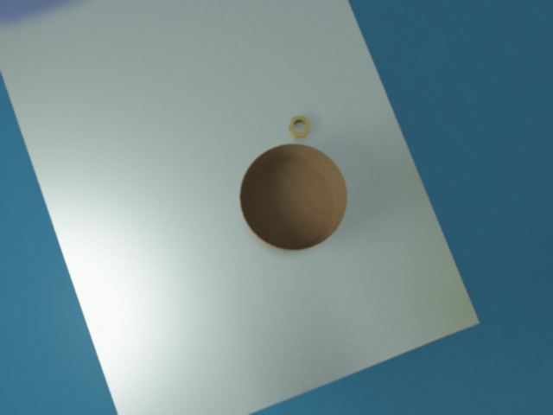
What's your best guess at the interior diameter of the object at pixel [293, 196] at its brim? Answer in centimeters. roughly 18.4 cm
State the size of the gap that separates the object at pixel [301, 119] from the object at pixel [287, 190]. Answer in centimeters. roughly 3.9 cm
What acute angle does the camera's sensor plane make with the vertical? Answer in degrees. roughly 84°
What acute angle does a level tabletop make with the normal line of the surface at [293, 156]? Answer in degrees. roughly 11°
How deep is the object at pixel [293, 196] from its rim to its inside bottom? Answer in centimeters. roughly 10.2 cm
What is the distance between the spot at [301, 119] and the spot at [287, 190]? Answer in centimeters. roughly 13.8 cm
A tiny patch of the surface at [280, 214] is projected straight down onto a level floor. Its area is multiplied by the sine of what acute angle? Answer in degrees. roughly 90°
